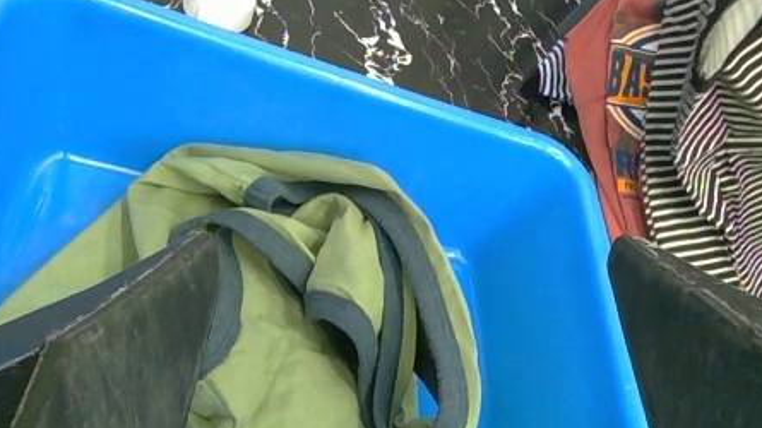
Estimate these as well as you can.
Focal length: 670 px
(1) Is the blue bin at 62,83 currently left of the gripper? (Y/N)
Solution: Y
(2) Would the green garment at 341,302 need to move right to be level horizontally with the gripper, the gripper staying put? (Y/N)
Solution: Y
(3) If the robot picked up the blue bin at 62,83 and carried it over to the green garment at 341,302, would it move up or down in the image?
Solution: Down
